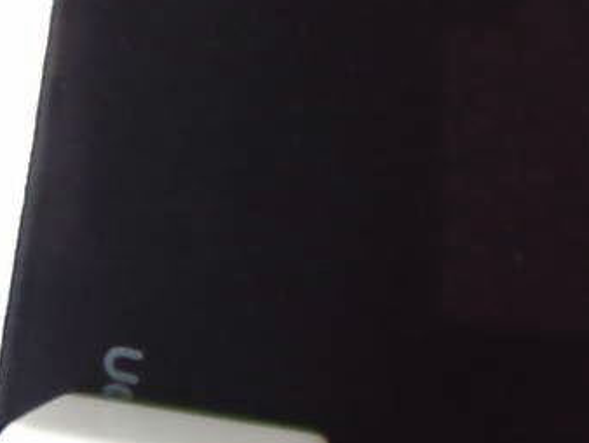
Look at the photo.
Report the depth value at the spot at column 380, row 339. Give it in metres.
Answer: 0.120 metres.
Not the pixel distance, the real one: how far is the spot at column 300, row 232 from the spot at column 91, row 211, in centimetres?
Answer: 3.5 centimetres.
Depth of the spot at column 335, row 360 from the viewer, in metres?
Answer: 0.122 metres.
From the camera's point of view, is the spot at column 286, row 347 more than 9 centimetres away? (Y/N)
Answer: Y.
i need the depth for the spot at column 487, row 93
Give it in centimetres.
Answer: 11.5 centimetres.
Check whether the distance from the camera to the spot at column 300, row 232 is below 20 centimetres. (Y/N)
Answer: Y.
